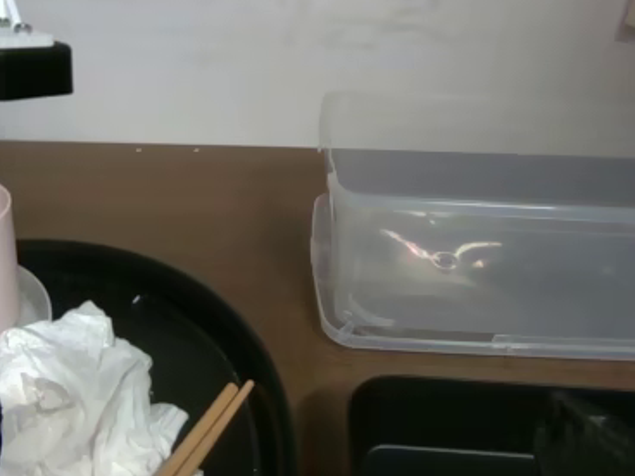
pixel 568,337 depth estimate: 37 cm
distance camera to pixel 61,78: 26 cm
nearest to cam (pixel 625,164|pixel 356,275): pixel 356,275
